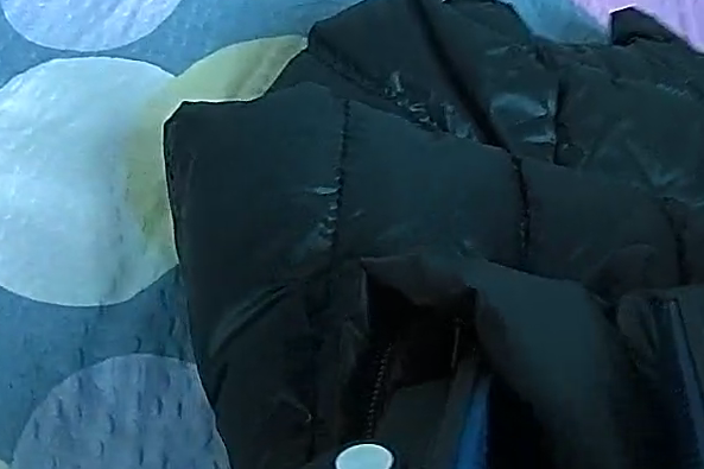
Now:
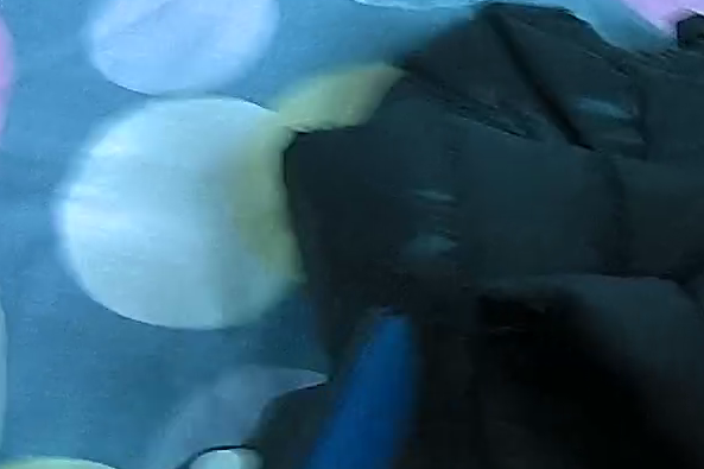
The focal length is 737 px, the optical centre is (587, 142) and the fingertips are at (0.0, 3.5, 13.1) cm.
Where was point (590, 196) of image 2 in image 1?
[495, 200]
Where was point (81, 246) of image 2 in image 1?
out of view
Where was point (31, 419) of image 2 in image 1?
out of view
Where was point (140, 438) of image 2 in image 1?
[7, 419]
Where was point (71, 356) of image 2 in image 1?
out of view
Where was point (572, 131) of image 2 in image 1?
[486, 126]
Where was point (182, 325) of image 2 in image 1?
[58, 302]
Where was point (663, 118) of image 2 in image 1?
[585, 119]
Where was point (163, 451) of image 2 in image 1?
[26, 435]
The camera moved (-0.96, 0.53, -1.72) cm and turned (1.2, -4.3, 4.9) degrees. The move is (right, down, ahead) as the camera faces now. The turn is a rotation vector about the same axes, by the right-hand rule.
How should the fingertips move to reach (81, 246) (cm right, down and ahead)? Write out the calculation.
Same point in image 1: out of view, so can't triangulate
Estimated depth ≈ 18.3 cm
Right of the camera ≈ -15.3 cm
Down from the camera ≈ 3.1 cm
Offset = (right, down, depth) - fingertips = (-15.3, 3.1, 18.3) - (0.0, 3.5, 13.1) = (-15.3, -0.4, 5.2) cm
Is that point where the fingertips would close? no
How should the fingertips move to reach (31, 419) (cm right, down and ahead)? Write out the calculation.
Same point in image 1: out of view, so can't triangulate
Estimated depth ≈ 14.4 cm
Right of the camera ≈ -14.8 cm
Down from the camera ≈ 7.4 cm
Offset = (right, down, depth) - fingertips = (-14.8, 7.4, 14.4) - (0.0, 3.5, 13.1) = (-14.8, 3.9, 1.3) cm
Is that point where the fingertips would close? no
